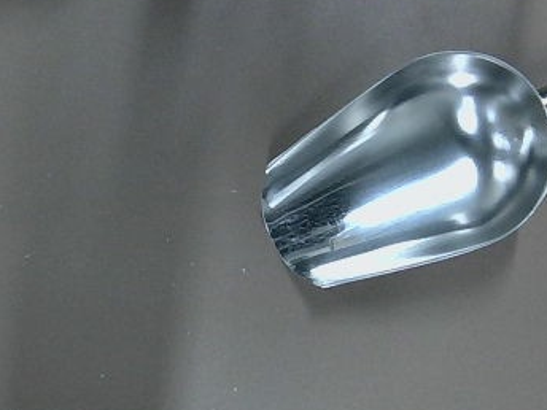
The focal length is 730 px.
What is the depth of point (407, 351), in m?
0.39
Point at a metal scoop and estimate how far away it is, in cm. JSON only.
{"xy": [438, 161], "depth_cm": 37.1}
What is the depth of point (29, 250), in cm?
39.3
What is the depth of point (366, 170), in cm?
37.2
